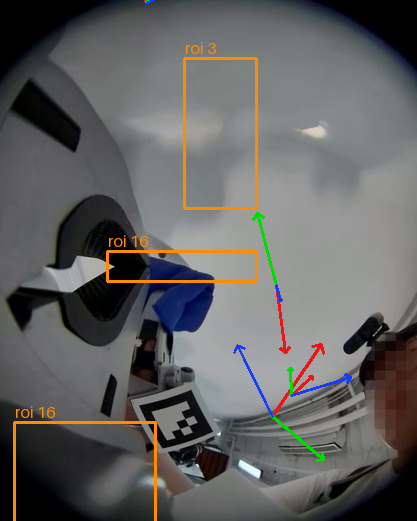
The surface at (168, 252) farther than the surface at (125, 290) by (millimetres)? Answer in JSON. {"estimate_mm": 181}
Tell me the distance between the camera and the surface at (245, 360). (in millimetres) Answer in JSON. {"estimate_mm": 753}
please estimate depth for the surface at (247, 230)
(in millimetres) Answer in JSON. {"estimate_mm": 481}
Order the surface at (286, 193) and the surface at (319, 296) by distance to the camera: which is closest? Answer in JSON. {"estimate": "surface at (286, 193)"}
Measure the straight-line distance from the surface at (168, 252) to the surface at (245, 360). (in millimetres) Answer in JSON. {"estimate_mm": 967}
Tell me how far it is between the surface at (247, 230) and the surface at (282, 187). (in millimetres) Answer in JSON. {"estimate_mm": 216}
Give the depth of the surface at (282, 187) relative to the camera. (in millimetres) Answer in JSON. {"estimate_mm": 380}
